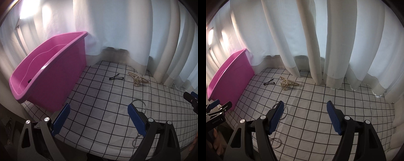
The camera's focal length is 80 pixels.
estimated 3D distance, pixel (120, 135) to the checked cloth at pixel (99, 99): 163 mm
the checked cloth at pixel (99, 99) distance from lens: 295 mm
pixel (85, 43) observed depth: 316 mm
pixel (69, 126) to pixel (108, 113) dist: 152 mm
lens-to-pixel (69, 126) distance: 231 mm
